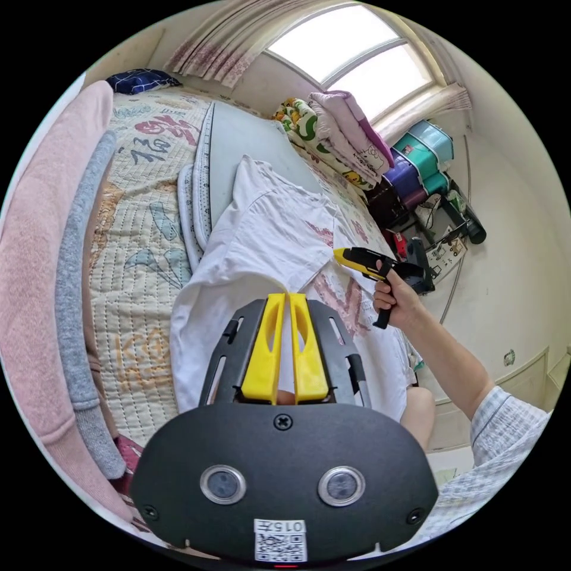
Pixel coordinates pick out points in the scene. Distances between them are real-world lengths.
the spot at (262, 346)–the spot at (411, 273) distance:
29.0 centimeters
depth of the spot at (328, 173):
96.7 centimeters
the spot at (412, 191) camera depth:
140.1 centimeters
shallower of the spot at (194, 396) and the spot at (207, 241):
The spot at (194, 396)
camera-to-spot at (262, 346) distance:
7.9 centimeters
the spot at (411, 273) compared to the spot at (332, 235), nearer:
The spot at (411, 273)
